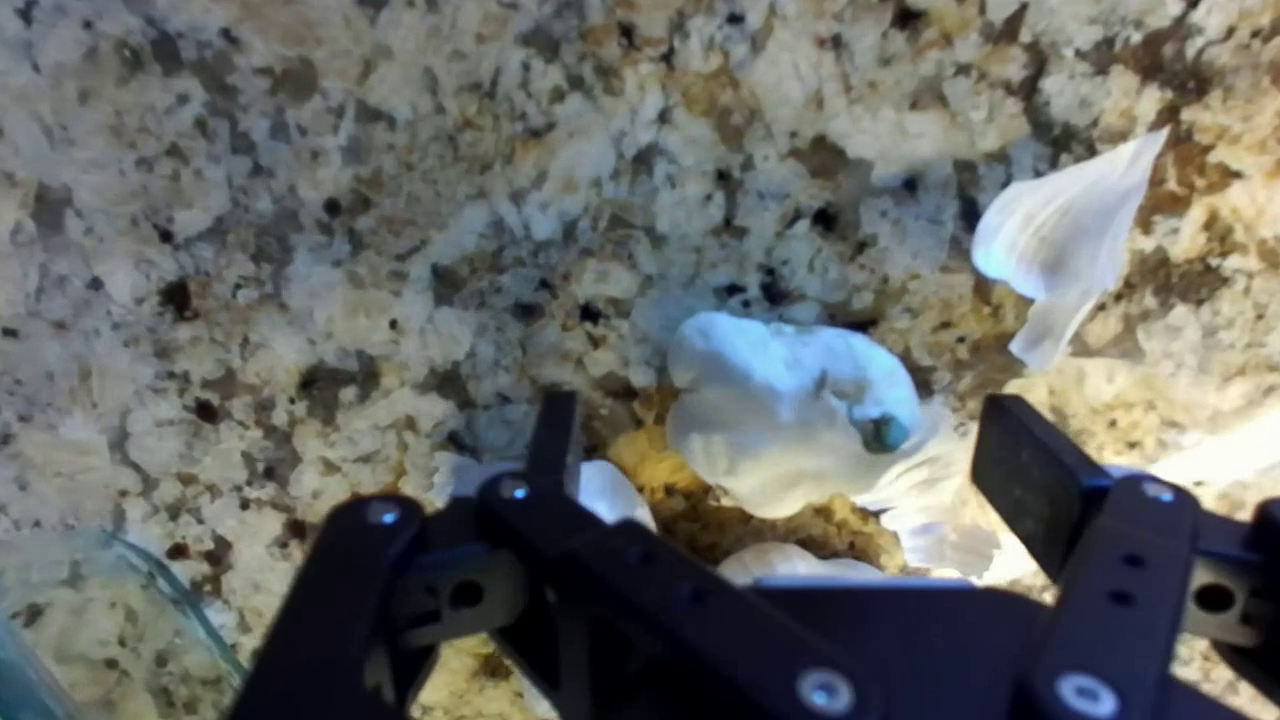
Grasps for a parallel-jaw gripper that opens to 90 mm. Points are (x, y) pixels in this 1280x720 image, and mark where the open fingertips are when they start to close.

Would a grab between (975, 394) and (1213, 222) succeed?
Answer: No

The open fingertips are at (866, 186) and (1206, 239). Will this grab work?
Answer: Yes

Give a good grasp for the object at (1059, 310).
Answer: [[902, 219], [1156, 258]]

